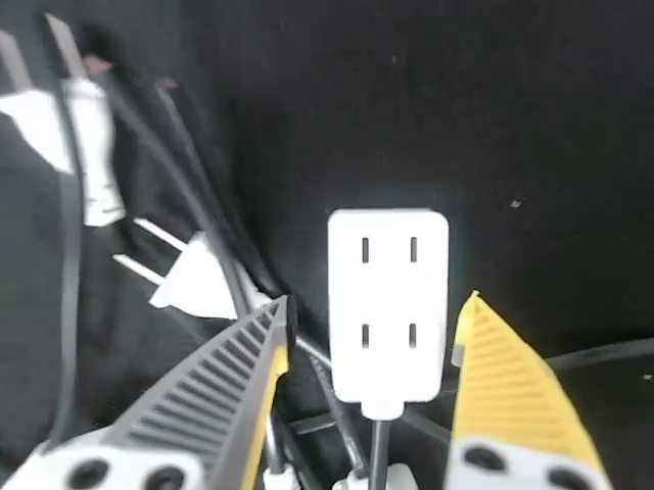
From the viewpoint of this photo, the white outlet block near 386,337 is 108 millimeters away.
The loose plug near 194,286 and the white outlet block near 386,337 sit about 53 millimeters from each other.
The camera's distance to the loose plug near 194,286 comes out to 125 millimeters.
